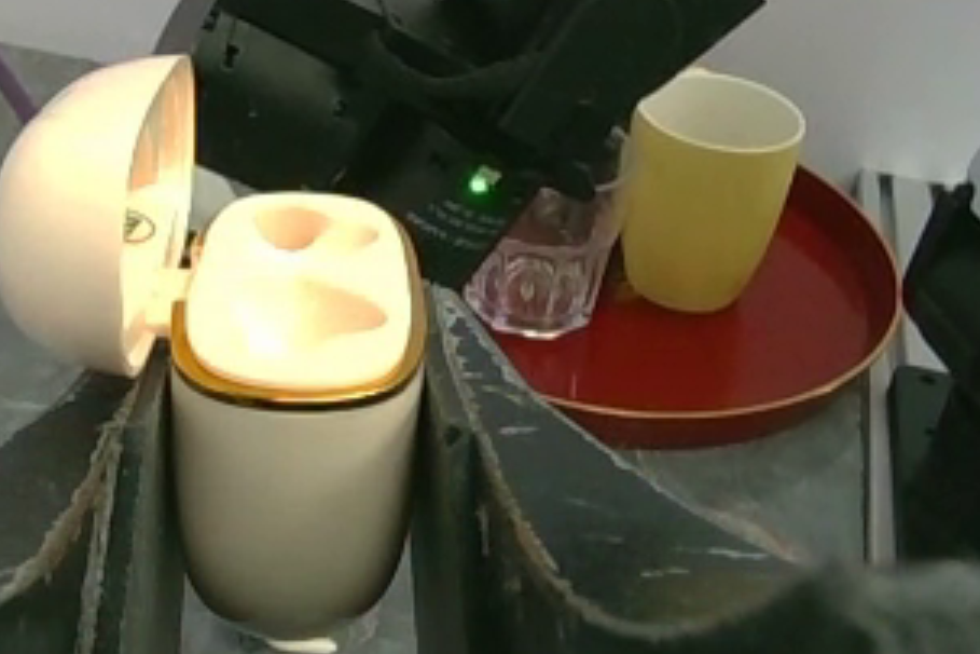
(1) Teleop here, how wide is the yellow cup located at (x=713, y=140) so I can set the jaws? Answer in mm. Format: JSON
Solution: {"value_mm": 74}
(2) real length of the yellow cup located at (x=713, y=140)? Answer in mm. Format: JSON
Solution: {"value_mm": 118}
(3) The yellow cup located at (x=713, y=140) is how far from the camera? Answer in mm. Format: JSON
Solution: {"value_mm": 633}
